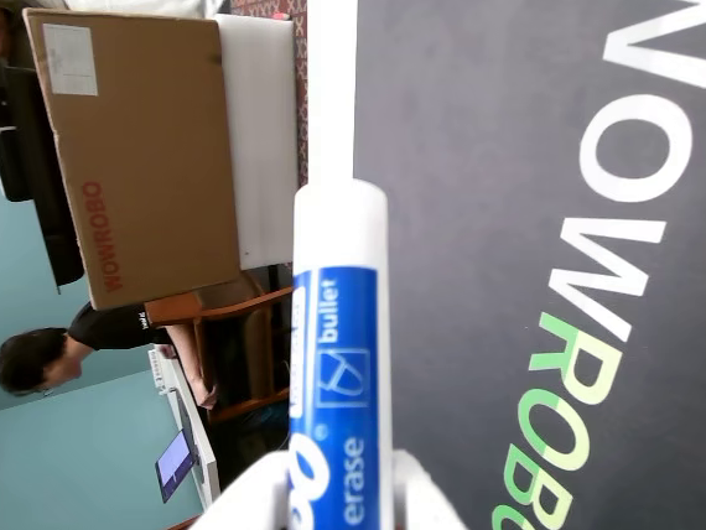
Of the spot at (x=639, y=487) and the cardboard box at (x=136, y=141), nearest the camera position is the spot at (x=639, y=487).
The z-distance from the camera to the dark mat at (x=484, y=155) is 21.1 cm.
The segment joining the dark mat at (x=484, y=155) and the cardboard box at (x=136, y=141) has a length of 48.0 cm.
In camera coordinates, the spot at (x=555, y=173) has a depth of 18.2 cm.
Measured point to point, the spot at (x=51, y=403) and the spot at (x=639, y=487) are 274.6 cm apart.
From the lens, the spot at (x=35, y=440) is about 205.0 cm away.
